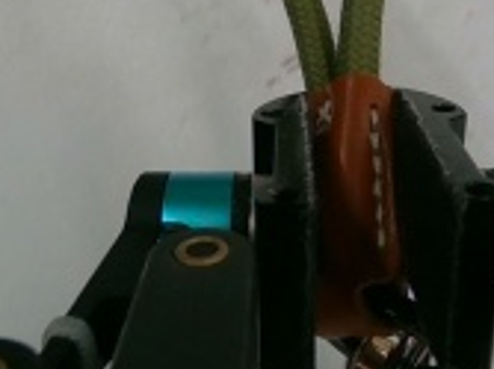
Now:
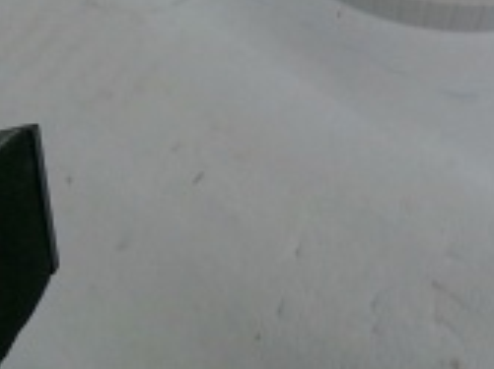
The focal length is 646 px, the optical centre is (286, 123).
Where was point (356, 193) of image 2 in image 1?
out of view
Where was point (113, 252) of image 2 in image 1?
out of view
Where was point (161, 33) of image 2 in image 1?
out of view
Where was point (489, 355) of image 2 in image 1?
out of view
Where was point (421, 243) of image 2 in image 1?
out of view
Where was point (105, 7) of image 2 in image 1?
out of view
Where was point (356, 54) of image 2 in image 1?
out of view
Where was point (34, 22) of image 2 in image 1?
out of view
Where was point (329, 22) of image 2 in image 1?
out of view
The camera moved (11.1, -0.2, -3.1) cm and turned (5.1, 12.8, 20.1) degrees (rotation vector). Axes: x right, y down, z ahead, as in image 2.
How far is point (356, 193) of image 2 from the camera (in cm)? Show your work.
Match in image 1: out of view, so can't triangulate
Depth: about 21.3 cm
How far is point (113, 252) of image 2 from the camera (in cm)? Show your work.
Match in image 1: out of view, so can't triangulate
Depth: about 20.5 cm
